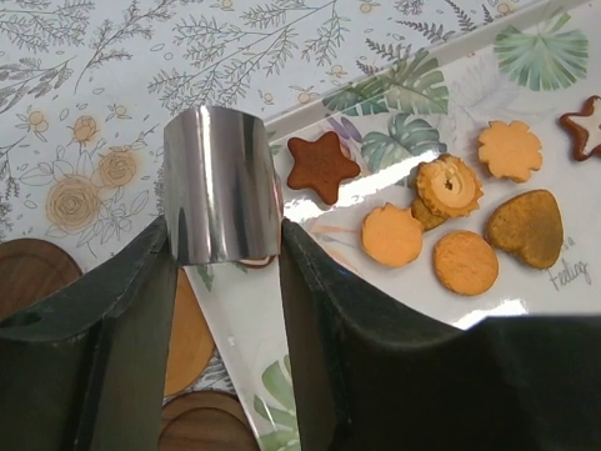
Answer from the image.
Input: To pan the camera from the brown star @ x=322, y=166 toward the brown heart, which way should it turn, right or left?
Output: right
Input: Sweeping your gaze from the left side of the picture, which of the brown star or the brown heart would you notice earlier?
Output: the brown star
